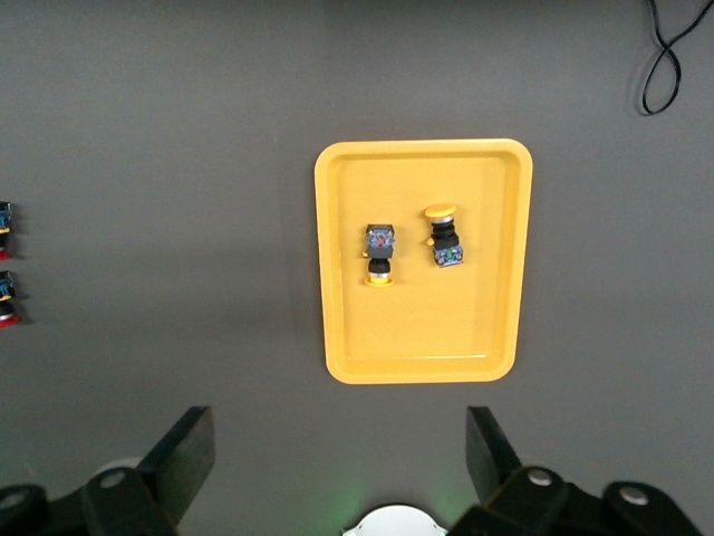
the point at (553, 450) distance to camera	686mm.
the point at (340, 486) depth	717mm.
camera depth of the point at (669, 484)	703mm.
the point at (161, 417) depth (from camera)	679mm.
